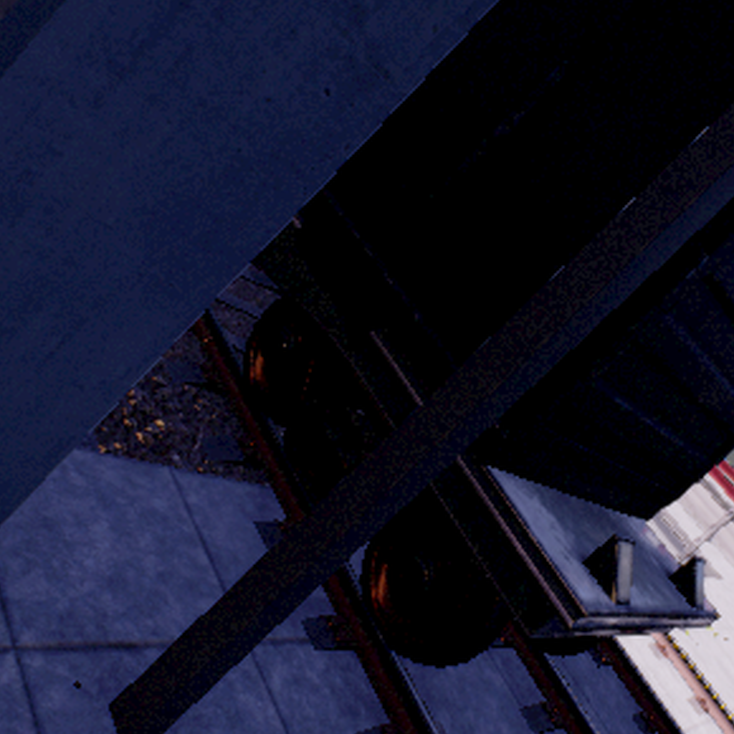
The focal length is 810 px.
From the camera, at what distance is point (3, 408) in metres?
2.79

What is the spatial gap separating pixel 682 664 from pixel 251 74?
364 inches

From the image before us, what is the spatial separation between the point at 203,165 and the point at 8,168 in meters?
0.48

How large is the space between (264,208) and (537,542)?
2.32m

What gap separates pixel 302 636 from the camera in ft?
15.7

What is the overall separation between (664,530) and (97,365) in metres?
17.9

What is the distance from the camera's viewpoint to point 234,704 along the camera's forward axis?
159 inches

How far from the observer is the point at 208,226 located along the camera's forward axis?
2618 mm

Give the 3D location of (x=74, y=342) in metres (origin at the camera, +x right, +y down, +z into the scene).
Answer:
(-0.87, -0.07, 2.72)

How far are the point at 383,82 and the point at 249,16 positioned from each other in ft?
1.53

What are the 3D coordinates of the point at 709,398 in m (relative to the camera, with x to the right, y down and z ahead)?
(2.38, 0.22, 5.26)

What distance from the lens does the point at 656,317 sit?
13.3 feet

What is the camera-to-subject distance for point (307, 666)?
4.61 metres

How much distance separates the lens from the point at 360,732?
4.47 m

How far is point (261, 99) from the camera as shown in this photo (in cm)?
238

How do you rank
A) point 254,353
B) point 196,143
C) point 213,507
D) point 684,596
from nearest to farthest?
1. point 196,143
2. point 213,507
3. point 684,596
4. point 254,353

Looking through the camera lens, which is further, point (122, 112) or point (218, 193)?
point (218, 193)

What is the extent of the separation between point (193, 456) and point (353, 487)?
264 cm

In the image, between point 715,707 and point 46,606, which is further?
point 715,707

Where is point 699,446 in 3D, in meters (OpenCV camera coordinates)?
(2.62, 0.63, 5.96)

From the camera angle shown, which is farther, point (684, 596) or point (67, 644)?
point (684, 596)

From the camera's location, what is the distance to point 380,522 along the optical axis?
3158 millimetres

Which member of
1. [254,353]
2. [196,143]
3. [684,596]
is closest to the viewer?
[196,143]
